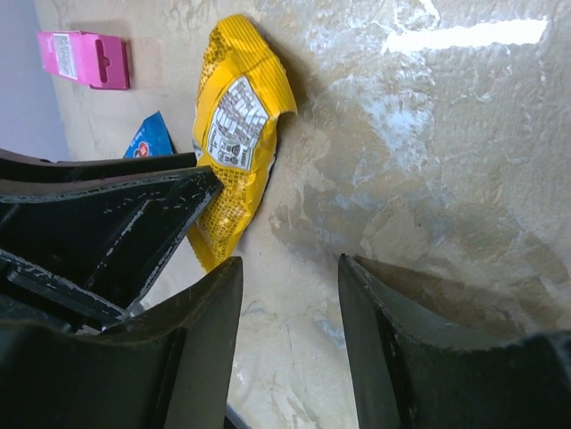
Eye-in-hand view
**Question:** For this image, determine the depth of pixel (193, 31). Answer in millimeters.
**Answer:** 195 millimeters.

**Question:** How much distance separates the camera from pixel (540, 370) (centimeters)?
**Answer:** 3.3 centimeters.

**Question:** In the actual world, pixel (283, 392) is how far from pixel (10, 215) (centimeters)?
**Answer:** 17.6 centimeters.

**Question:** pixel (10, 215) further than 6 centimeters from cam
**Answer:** Yep.

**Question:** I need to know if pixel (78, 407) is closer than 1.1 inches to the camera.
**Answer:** Nope.

